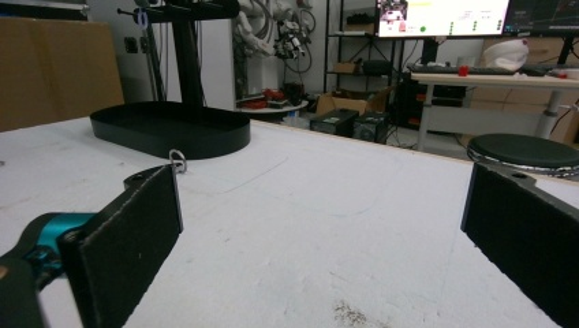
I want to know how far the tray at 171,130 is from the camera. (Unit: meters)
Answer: 0.51 meters
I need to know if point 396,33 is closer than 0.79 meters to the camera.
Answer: no
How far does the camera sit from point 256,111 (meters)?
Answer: 2.85 meters
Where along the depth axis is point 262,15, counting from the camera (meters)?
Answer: 2.83 meters
